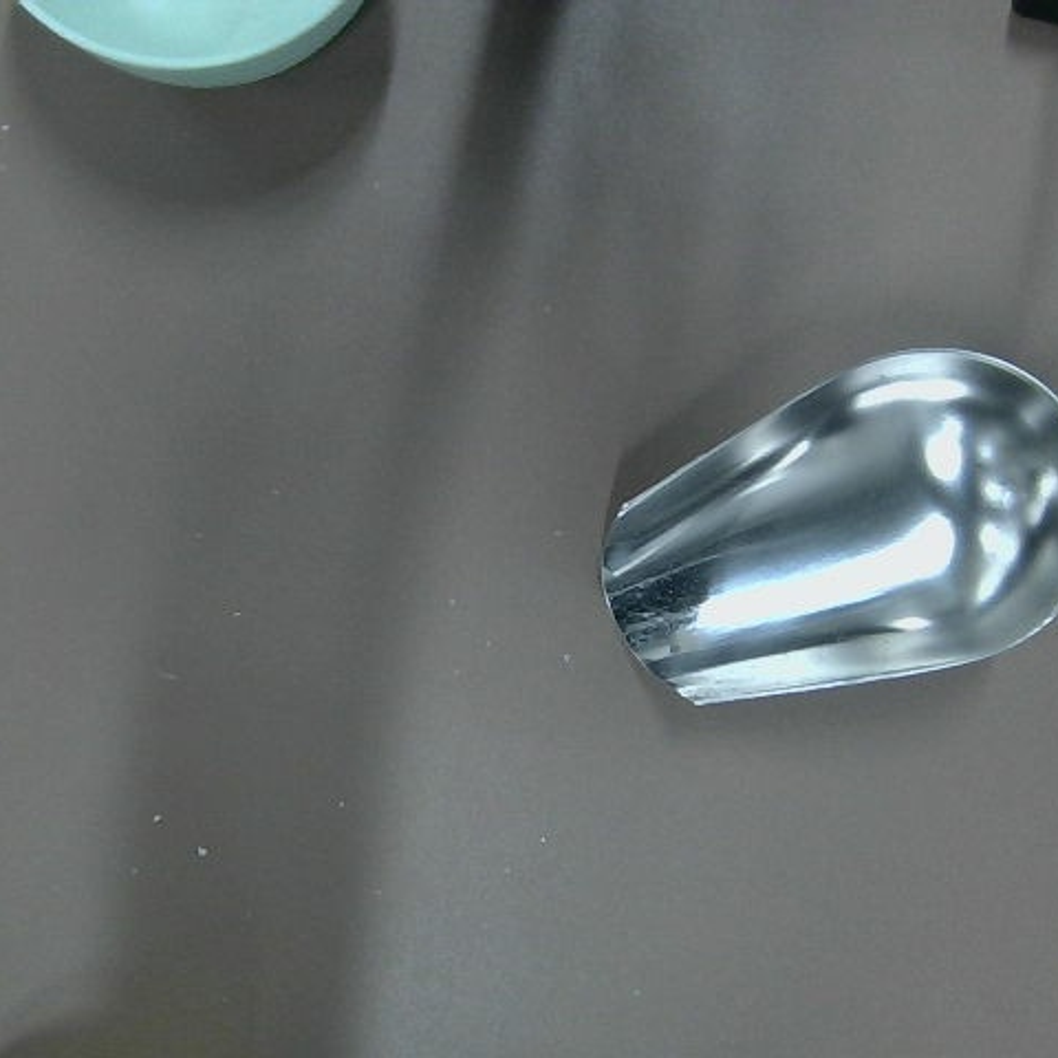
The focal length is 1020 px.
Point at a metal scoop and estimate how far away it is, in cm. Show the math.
Location: (900, 523)
Opposite edges: (856, 369), (916, 671)
Span in the image = sqrt((916 - 856)^2 + (671 - 369)^2) = 308 px
Actual span: about 9.5 cm
Depth = focal length * actual span / span in the image = 1020 * 9.5 / 308 = 31.5 cm
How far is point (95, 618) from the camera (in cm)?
35.4
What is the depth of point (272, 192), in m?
0.353
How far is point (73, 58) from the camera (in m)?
0.355
